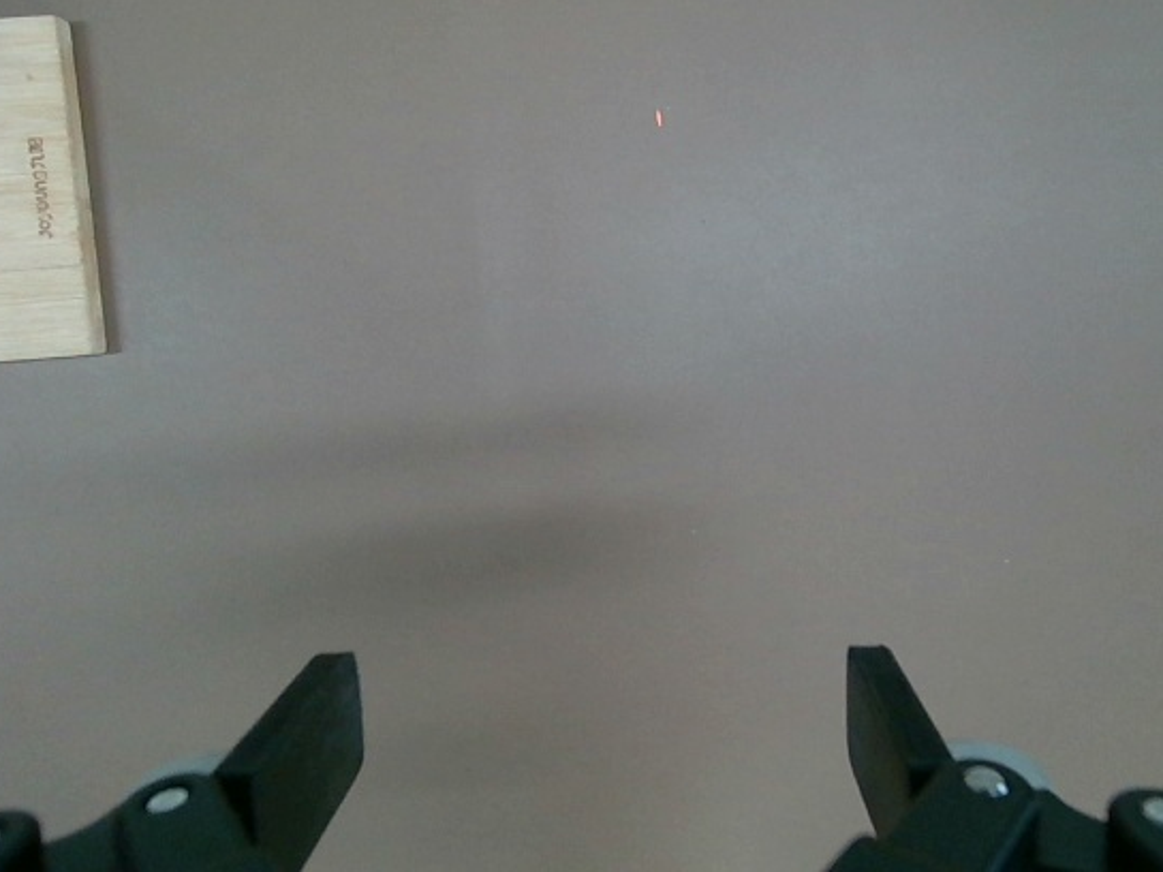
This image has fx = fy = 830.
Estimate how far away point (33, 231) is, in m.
0.578
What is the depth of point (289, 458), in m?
0.602
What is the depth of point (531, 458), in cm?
60.3
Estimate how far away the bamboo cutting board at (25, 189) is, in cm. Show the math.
Actual size ~ 23.5 cm
Endpoints: (13, 20), (38, 357)
Apparent size = sqrt((38 - 13)**2 + (357 - 20)**2) = 338 px
Distance from the camera = focal length * actual size / apparent size = 830 * 23.5 / 338 = 57.7 cm
